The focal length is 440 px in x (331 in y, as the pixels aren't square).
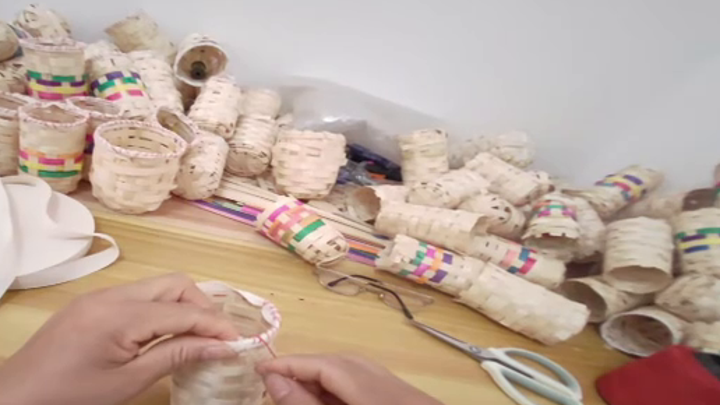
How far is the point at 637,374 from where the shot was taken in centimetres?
45.5

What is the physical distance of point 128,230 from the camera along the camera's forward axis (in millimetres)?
423

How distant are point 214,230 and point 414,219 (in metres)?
0.230

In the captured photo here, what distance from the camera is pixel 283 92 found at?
742 millimetres

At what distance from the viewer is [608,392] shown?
18.32 inches

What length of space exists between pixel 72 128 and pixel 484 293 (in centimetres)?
47.0

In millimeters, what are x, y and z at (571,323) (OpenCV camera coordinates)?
(200, 160, 493)

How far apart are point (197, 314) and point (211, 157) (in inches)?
14.11

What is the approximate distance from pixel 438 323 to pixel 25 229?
1.362 feet

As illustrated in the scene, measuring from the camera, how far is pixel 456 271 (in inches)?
19.86

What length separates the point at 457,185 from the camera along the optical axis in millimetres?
608

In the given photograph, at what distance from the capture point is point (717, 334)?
512 mm

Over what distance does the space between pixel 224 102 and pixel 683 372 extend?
1.910ft

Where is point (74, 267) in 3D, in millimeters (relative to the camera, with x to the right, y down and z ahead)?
(-239, 71, 323)

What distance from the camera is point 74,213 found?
366 mm

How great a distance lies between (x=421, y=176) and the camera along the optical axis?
0.675 metres

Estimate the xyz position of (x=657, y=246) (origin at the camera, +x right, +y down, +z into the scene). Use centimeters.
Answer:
(31.5, 7.0, 58.9)
